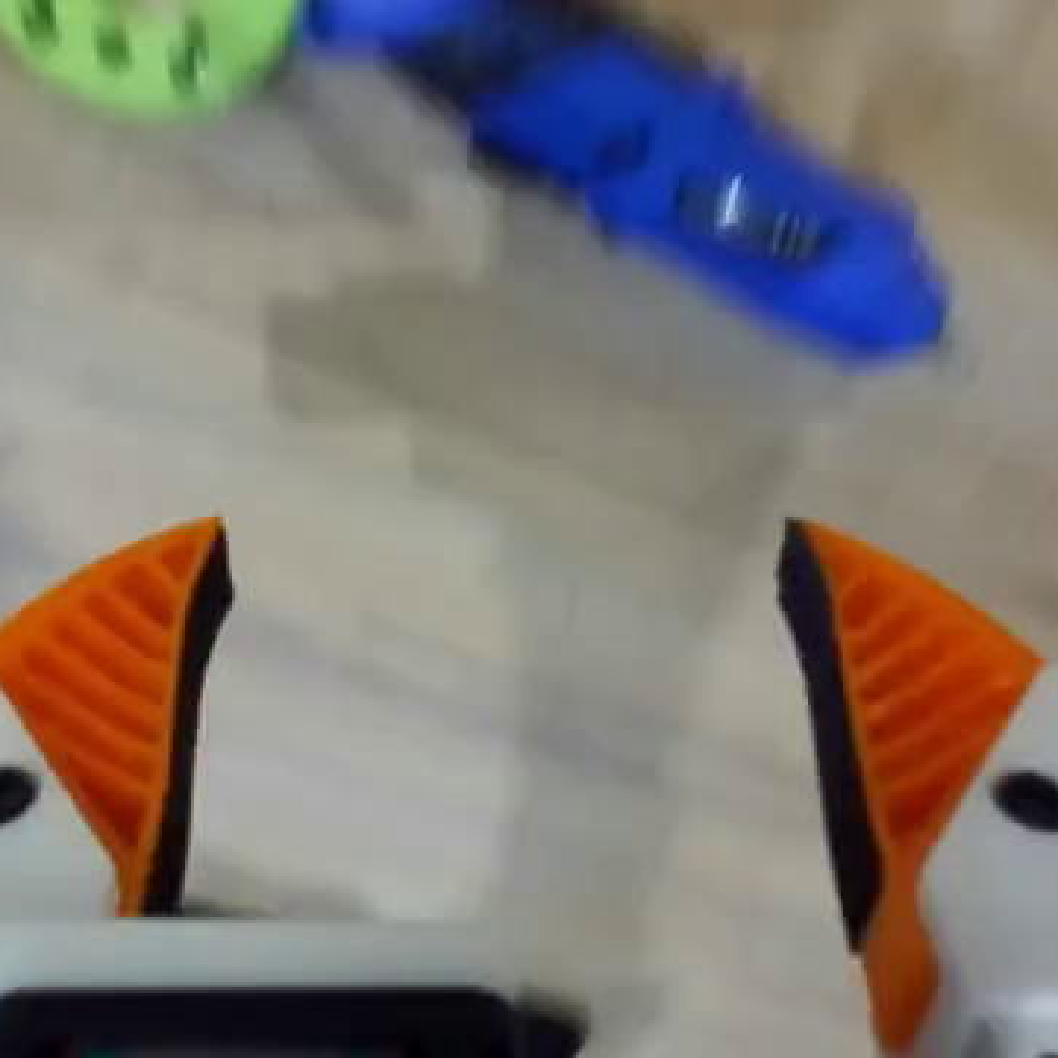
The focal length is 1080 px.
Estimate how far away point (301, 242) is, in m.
0.33
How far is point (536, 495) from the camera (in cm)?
37.3
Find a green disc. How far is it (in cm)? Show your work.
Position in the image: (160, 60)
Endpoints: (22, 58), (274, 58)
Apparent size = 274 − 22 = 252 px
Real size ≈ 6.6 cm
Distance = focal length × real size ÷ apparent size = 1080 × 6.6 ÷ 252 = 28.3 cm
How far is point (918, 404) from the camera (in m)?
0.37
